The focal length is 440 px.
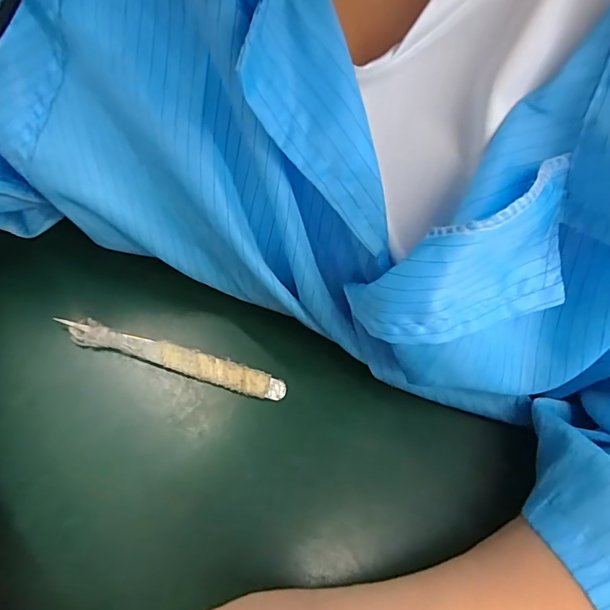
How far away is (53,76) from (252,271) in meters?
0.121

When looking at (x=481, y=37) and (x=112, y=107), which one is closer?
(x=481, y=37)

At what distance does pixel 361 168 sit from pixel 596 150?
74 mm

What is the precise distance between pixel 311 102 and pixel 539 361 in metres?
0.135

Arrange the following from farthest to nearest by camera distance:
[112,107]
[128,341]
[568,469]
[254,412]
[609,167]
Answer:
[254,412]
[128,341]
[112,107]
[568,469]
[609,167]

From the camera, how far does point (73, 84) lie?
19.1 cm

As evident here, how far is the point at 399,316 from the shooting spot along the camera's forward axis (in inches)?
6.00

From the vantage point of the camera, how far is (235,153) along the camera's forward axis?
17.7 centimetres

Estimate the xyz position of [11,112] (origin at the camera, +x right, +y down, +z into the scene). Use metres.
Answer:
(-0.129, -0.085, 0.192)

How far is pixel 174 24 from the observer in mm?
153

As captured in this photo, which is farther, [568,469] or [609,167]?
[568,469]

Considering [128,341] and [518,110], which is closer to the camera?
[518,110]

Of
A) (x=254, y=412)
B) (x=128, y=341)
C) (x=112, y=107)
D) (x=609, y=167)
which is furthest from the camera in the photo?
(x=254, y=412)

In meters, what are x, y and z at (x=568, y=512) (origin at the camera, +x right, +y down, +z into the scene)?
(0.093, 0.073, 0.157)

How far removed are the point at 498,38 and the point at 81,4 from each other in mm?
153

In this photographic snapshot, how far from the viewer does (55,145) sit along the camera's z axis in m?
0.201

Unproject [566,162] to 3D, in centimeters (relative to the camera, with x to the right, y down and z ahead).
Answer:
(8.8, -4.8, 14.6)

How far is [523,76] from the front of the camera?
0.146 m

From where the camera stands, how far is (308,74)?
143 mm

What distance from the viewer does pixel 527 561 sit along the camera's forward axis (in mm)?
146

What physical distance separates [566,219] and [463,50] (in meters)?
0.071

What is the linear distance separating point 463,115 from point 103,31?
5.60 inches

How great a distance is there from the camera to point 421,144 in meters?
0.172
